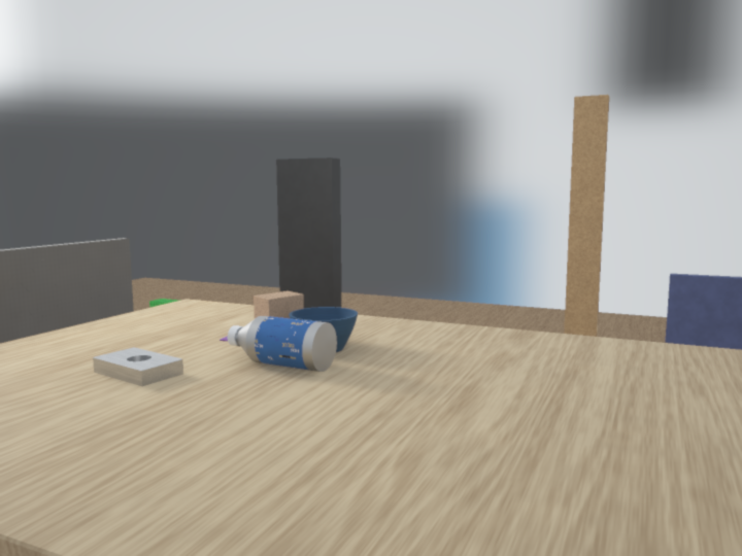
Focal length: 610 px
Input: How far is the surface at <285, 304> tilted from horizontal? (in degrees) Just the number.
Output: 90
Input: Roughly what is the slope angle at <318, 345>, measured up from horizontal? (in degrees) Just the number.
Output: 90
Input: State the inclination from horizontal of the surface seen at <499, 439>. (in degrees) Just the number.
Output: 0
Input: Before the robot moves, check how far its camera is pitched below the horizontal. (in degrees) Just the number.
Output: 8
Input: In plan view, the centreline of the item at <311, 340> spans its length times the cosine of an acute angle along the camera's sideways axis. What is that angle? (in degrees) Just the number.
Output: 26
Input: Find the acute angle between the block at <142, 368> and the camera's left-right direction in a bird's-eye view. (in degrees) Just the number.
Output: 35
